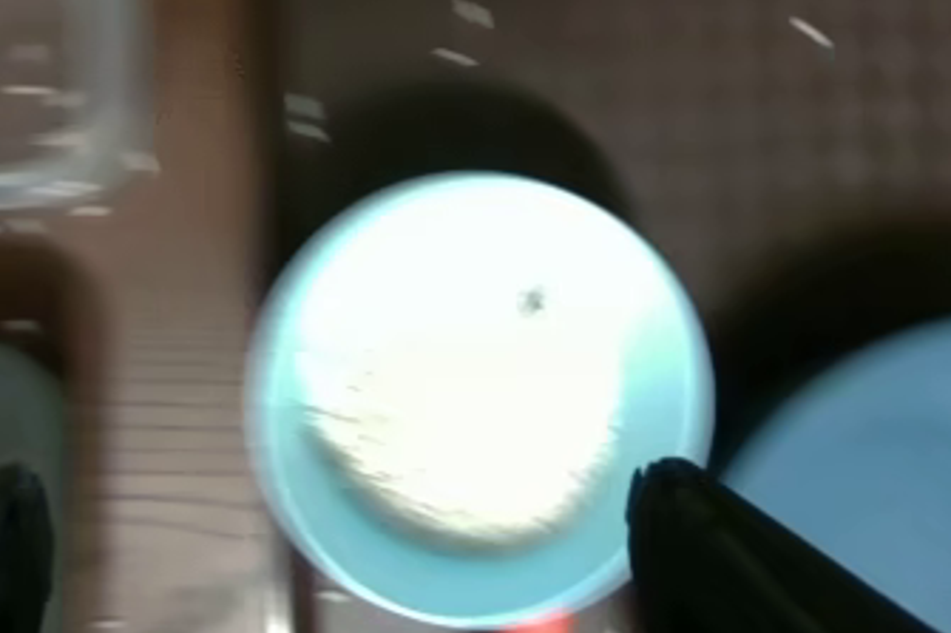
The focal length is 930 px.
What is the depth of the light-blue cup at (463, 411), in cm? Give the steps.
Real span ≈ 11.9 cm
Edge pixels: (348, 589), (595, 208)
Span in pixels = √((595 - 348)² + (589 - 208)²) = 454 px
Depth = focal length · real span / span in pixels = 930 · 11.9 / 454 = 24.4 cm
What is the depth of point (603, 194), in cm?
29.1
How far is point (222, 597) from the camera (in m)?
0.283
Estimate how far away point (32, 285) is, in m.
0.279
